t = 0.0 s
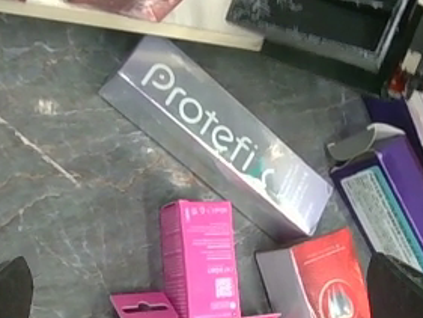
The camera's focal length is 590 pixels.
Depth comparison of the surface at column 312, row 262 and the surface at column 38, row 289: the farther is the surface at column 312, row 262.
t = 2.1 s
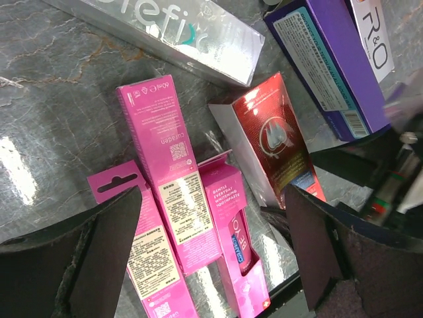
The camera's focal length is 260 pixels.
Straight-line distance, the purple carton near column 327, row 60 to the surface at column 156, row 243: 22.5 centimeters.
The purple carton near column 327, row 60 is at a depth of 24.5 centimeters.
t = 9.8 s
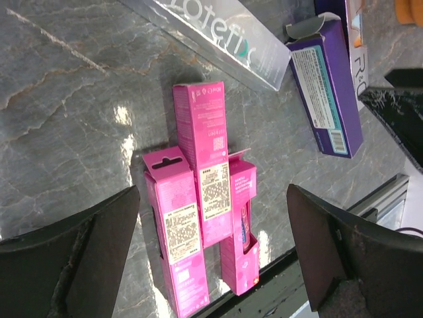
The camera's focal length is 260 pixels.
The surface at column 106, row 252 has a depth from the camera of 10.6 centimeters.
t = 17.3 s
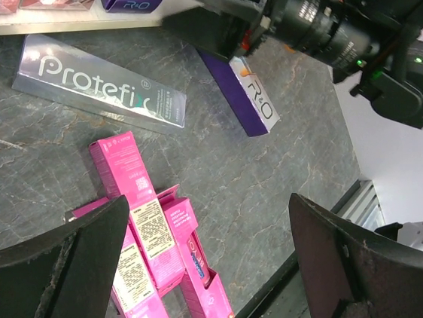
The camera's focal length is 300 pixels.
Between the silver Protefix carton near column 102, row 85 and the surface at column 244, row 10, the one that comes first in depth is the surface at column 244, row 10.
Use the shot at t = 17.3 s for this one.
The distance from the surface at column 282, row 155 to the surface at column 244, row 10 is 34.4 centimeters.
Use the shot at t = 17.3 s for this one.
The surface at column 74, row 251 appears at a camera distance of 9.2 centimeters.
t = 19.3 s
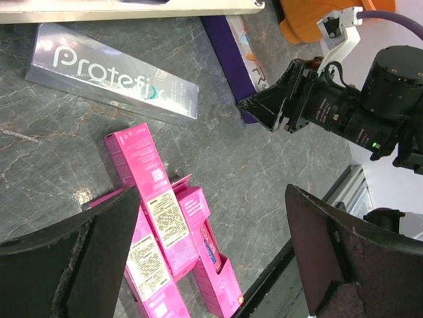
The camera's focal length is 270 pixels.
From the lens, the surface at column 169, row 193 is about 28.5 centimeters away.
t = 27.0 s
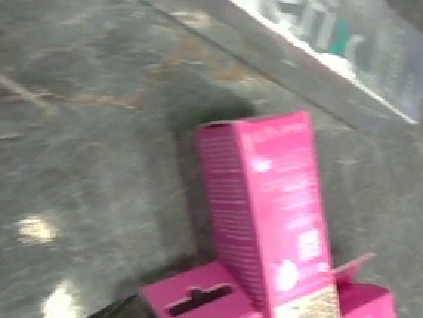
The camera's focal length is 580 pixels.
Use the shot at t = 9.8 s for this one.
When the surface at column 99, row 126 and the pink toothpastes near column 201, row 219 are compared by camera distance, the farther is the pink toothpastes near column 201, row 219.
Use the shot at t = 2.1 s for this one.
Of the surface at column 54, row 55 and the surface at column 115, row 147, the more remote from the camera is the surface at column 115, row 147.
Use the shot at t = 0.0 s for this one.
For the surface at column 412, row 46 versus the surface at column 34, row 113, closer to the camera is the surface at column 412, row 46.
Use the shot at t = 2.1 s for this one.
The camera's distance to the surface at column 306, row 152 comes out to 25.2 centimeters.
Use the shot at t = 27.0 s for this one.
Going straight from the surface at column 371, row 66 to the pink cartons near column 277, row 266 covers 9.8 centimeters.
